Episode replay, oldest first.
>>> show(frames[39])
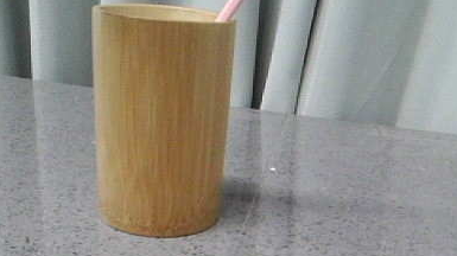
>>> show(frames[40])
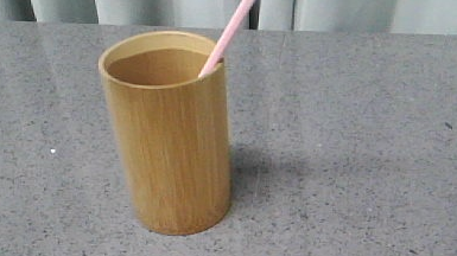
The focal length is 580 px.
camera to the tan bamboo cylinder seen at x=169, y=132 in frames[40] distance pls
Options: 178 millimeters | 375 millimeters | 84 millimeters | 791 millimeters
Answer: 375 millimeters
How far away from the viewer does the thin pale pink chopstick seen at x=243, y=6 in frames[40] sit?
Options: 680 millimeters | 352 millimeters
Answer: 352 millimeters
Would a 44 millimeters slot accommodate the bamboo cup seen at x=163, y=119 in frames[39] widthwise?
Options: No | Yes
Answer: No
